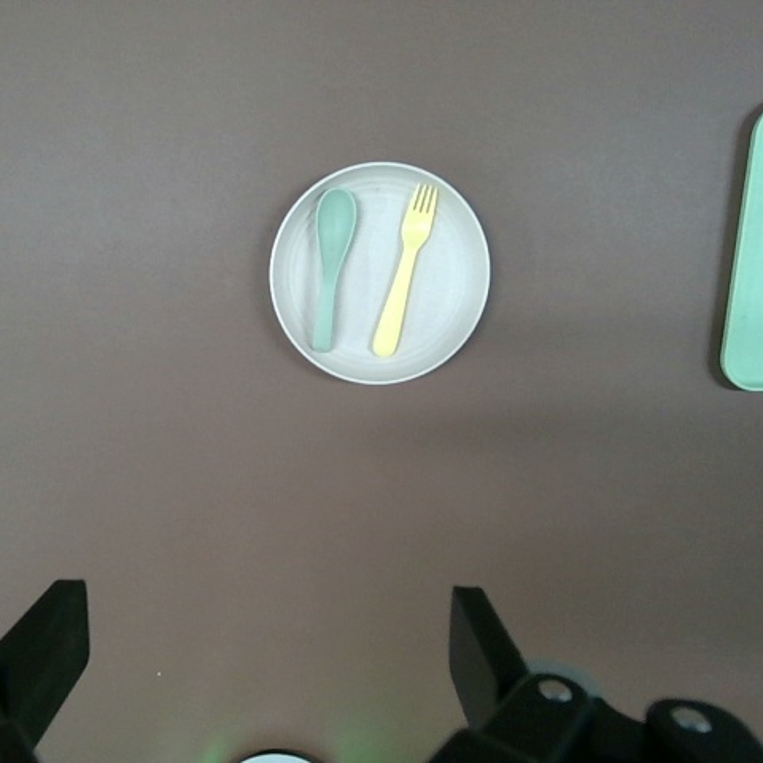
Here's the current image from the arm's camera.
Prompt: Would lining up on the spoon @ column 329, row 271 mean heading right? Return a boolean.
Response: True

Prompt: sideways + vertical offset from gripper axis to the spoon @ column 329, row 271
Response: Right 1in / up 5in.

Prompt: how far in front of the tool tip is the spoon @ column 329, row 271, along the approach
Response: 17in.

